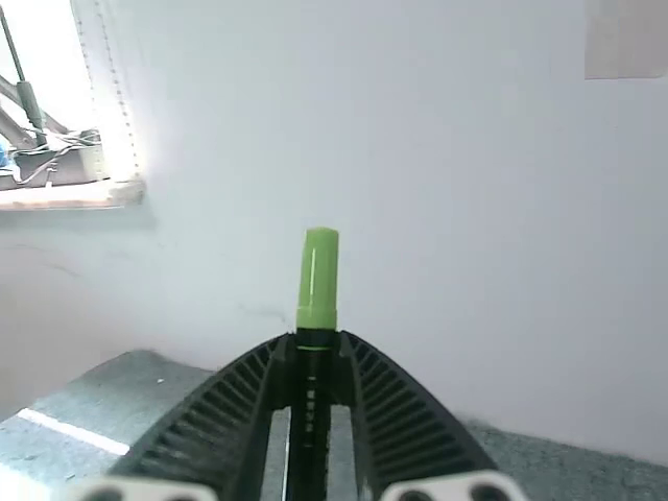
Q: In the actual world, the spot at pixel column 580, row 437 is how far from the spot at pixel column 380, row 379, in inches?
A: approx. 16.9 in
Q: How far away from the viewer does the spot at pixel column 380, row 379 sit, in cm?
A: approx. 10.5 cm
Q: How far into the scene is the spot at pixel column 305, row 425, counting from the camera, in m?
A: approx. 0.119 m
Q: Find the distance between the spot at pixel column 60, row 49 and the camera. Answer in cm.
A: approx. 77.5 cm
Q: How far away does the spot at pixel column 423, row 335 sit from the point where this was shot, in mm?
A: approx. 488 mm
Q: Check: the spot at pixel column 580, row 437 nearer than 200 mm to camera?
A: no
